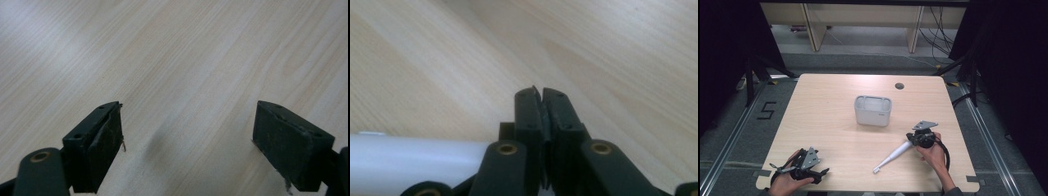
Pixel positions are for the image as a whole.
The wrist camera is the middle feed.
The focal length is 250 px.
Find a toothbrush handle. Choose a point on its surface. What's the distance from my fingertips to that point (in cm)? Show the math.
Where the fingertips would meet: at (535, 106), depth ≈ 11.2 cm
Toothbrush handle: at (377, 163), depth ≈ 8.7 cm
Ahead = object depth - fingertip depth = 8.7 - 11.2 = -2.5 cm
Right of the fingertips ≈ -5.8 cm
Down from the fingertips ≈ 1.9 cm
Straight-line distance = √(ahead² + right² + down²) = √((-2.5)² + (-5.8)² + 1.9²) = 6.6 cm
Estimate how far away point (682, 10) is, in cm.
17.3
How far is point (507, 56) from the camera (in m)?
0.151
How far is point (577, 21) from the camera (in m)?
0.165
